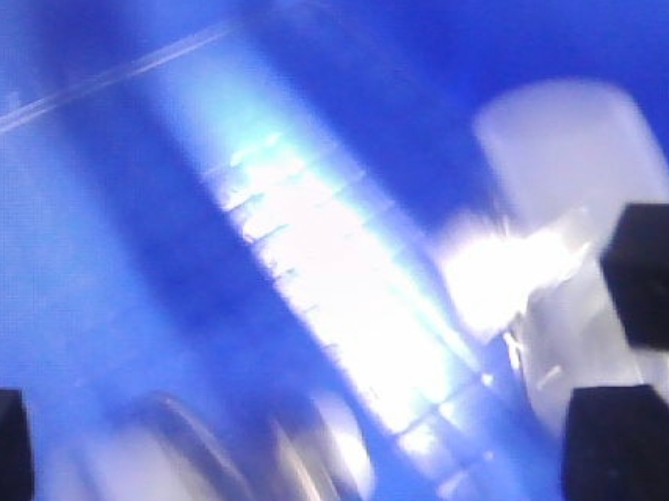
If I'm looking through this camera, how far away is the point at (444,432)?
Roughly 29.1 cm.
If I'm looking through this camera, how far away is the point at (428,223)?
Roughly 33.8 cm.
If I'm looking through this camera, how far away is the point at (201,400)?
Roughly 29.8 cm.
If I'm looking through this camera, how far away is the point at (310,387)?
Roughly 29.7 cm.
